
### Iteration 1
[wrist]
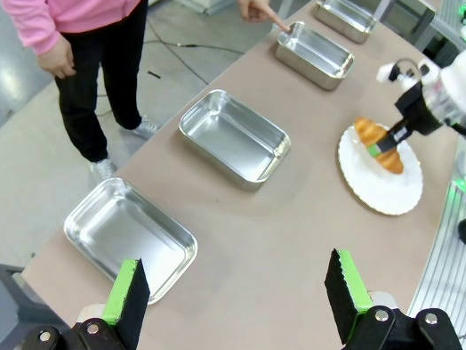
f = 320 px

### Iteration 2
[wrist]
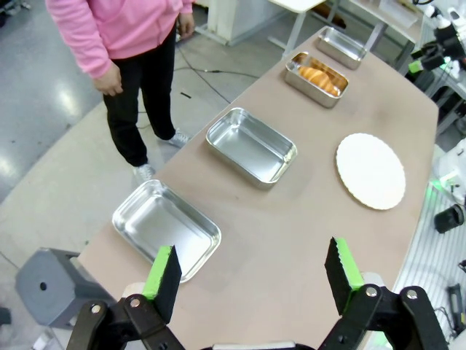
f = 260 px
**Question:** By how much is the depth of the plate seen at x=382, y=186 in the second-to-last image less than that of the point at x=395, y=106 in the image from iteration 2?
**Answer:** 15.2 centimetres.

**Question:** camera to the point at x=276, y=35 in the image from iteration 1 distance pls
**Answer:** 80.0 centimetres.

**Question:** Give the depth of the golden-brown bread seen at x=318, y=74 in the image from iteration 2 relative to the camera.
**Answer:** 71.3 centimetres.

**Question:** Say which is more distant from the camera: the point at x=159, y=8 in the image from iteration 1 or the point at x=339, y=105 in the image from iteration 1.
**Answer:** The point at x=159, y=8 in the image from iteration 1.

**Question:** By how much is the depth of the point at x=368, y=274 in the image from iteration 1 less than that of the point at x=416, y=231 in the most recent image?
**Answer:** 19.6 centimetres.

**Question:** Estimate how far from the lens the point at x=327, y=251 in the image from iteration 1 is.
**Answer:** 55.2 centimetres.

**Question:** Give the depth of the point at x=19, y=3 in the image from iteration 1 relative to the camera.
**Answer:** 48.2 centimetres.

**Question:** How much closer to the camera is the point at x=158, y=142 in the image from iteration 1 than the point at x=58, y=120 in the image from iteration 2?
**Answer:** 99.8 centimetres.

